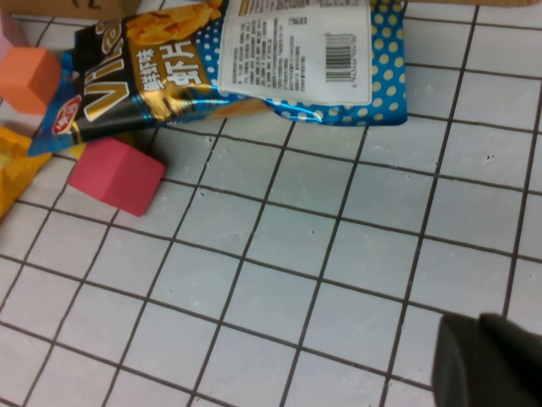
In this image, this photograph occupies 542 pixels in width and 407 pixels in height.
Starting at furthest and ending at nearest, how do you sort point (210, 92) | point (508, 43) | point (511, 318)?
point (508, 43) → point (210, 92) → point (511, 318)

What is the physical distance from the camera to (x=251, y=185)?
1.052 feet

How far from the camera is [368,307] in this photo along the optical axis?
274 mm

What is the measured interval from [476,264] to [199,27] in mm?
211

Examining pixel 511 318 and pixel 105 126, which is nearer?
pixel 511 318

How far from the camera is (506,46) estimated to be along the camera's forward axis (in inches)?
12.88

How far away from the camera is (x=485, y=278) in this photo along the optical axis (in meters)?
0.27

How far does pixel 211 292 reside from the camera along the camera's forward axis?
295mm

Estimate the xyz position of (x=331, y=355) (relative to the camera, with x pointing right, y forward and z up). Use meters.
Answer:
(0.033, 0.268, -0.073)

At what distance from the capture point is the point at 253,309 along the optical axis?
0.29 m

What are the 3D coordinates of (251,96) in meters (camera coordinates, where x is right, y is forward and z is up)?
(-0.010, 0.287, 0.066)

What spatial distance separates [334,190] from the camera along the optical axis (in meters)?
0.31

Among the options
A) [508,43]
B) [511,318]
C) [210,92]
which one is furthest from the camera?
[508,43]

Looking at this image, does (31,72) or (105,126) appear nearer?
(105,126)

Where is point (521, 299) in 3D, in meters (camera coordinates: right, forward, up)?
(0.127, 0.261, -0.043)

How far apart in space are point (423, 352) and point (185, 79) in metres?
0.20

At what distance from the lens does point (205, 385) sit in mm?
274

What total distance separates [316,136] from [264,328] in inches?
4.92

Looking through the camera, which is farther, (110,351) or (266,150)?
(266,150)

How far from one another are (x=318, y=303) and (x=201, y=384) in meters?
0.08

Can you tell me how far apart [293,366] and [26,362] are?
6.16 inches

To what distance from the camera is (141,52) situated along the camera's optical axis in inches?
12.26

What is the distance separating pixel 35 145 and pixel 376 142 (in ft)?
0.68
